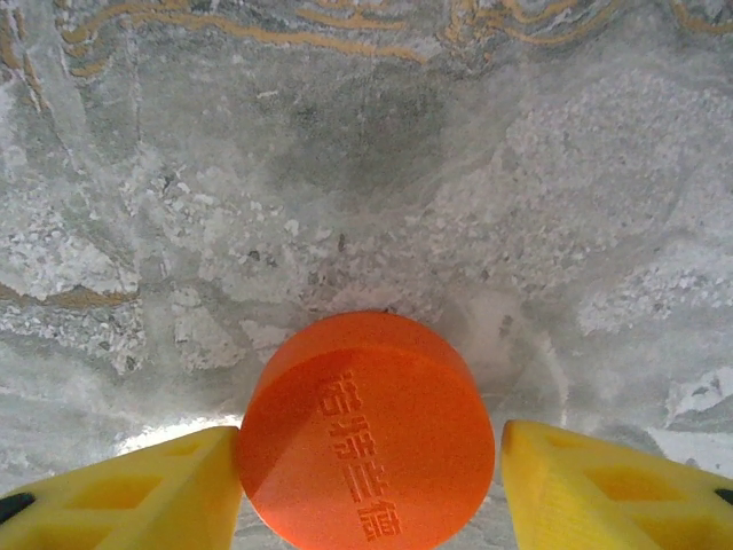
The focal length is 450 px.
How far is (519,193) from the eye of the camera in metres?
0.091

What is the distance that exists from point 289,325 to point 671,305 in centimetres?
8.4

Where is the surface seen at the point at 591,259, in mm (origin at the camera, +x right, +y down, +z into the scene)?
(47, -3, 95)

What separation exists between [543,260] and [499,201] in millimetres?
16

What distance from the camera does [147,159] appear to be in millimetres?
89

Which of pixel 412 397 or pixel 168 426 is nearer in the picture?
pixel 412 397

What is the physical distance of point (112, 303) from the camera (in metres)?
0.097

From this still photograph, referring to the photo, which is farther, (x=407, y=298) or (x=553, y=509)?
(x=407, y=298)

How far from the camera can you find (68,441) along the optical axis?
106 mm

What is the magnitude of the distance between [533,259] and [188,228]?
0.238 ft

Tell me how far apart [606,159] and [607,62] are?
0.018 m

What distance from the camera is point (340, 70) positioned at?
0.278 ft

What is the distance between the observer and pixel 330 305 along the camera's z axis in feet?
0.318

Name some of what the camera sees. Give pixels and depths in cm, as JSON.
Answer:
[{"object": "round orange cap", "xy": [367, 430], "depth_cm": 8.4}]

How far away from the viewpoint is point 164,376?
0.101 metres

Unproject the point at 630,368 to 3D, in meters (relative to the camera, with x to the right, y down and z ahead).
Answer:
(0.060, 0.021, 0.101)

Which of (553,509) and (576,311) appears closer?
(553,509)

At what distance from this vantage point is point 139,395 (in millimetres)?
103
